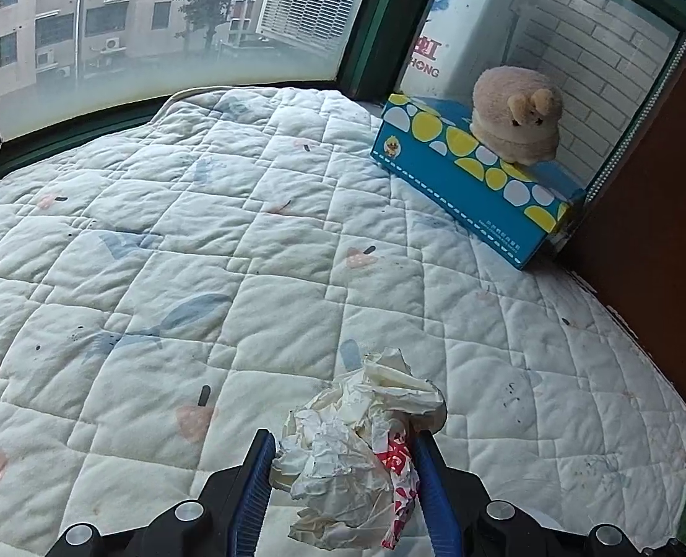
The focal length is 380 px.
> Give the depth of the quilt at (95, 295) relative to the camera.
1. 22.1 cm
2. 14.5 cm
1.
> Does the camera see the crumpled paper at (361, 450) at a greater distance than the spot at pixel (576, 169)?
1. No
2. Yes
1.
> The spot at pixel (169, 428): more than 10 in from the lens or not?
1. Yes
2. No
2.
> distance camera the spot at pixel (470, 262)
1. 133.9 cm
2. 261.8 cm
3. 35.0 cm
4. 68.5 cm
3.
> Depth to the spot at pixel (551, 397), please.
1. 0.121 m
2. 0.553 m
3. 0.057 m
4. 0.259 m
4.
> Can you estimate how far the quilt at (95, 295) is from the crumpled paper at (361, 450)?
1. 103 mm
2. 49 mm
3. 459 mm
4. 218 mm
4.
